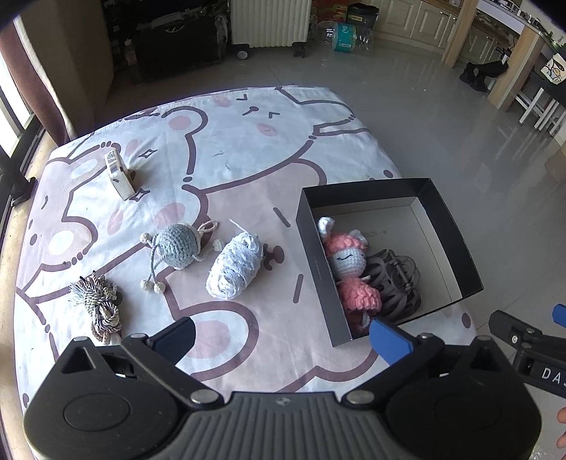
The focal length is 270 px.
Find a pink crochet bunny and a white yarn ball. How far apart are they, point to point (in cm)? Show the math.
Pink crochet bunny: pixel (345, 249), depth ≈ 28.4 cm
White yarn ball: pixel (234, 269), depth ≈ 28.1 cm
Offset across the image ≈ 12.1 cm
Depth offset = 28.4 - 28.1 = 0.3 cm
Distance = √(offset across the image² + depth offset²) = √(12.1² + 0.3²) = 12.1 cm
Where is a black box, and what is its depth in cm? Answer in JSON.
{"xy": [403, 216], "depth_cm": 37.6}
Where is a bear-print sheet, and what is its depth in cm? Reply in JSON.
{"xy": [238, 155], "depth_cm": 40.4}
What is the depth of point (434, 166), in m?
0.693
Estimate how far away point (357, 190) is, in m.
0.323
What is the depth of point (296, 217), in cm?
34.6
